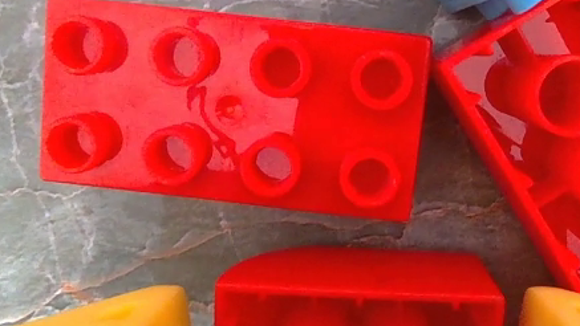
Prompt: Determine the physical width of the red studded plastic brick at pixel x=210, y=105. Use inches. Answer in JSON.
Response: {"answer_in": 1.2}

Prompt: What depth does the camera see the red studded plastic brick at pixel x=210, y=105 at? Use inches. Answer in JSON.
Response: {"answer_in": 3.4}

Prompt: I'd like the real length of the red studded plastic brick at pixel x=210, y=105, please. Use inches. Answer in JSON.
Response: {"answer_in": 2.5}

